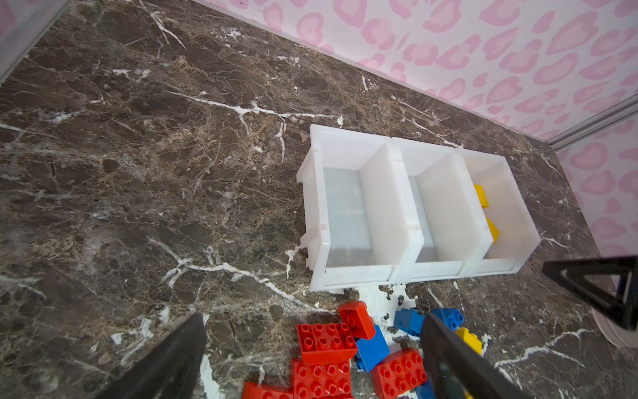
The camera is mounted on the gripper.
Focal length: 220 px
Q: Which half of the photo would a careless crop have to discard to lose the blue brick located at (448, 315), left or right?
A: right
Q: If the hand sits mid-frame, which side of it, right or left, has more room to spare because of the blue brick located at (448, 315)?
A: left
